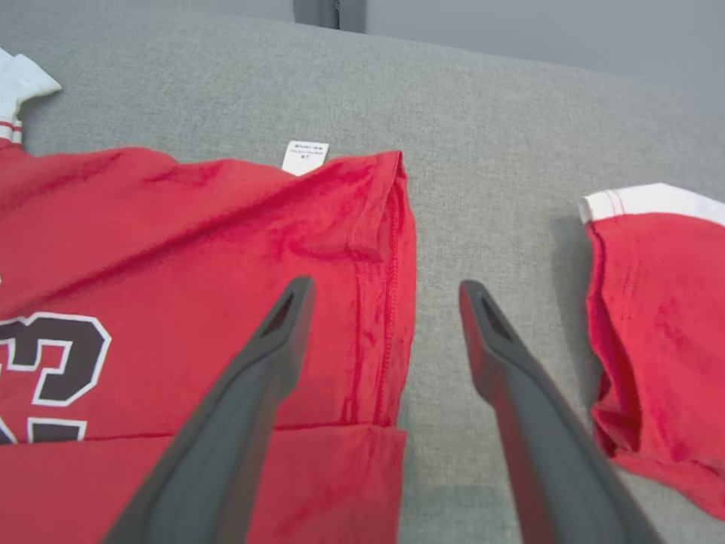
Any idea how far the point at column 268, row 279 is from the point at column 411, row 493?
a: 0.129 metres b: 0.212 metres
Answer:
a
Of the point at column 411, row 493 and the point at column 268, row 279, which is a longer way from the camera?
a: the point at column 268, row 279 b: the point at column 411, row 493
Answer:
a
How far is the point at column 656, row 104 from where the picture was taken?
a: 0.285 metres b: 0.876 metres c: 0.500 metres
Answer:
a
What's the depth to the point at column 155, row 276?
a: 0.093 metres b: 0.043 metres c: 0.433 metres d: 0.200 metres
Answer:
d
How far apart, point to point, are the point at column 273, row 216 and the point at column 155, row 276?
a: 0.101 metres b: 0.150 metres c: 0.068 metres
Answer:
c
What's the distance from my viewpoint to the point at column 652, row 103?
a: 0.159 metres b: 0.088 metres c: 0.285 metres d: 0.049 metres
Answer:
c
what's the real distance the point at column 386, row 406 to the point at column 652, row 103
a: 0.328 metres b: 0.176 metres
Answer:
a
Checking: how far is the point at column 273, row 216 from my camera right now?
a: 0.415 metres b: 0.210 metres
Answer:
b
